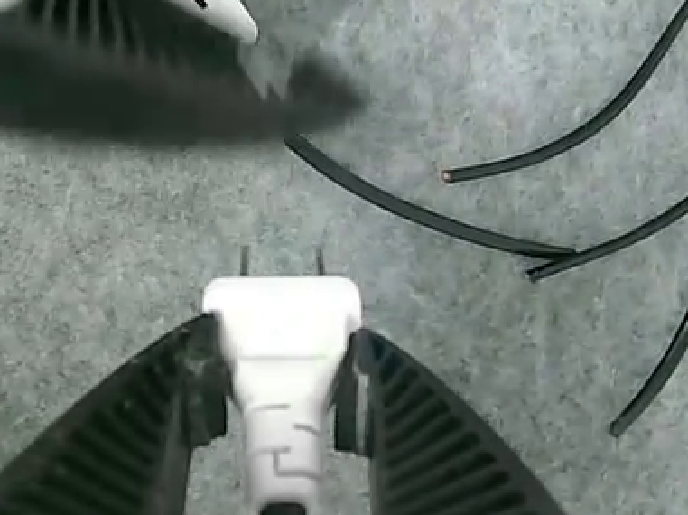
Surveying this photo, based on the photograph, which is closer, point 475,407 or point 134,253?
point 134,253

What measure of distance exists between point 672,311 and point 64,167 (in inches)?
8.61

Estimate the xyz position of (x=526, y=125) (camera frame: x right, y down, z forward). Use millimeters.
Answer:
(60, -44, 274)

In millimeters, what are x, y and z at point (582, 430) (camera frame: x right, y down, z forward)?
(86, 62, 306)

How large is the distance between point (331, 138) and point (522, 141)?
6.7cm

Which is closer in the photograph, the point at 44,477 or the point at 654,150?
the point at 44,477

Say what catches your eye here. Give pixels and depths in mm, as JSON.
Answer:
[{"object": "white two-prong plug", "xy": [282, 394], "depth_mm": 126}]

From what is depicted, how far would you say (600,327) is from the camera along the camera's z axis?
0.982 feet

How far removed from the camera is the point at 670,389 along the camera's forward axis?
315mm

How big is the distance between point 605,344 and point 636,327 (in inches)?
0.53

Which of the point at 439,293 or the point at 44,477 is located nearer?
the point at 44,477

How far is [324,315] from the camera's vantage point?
0.435ft

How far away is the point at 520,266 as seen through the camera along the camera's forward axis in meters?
0.284

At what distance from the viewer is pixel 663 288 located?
0.305m

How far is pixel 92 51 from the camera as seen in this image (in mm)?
100

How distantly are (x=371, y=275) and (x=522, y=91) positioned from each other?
78mm

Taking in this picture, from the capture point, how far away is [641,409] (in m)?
0.311

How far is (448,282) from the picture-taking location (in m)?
0.277
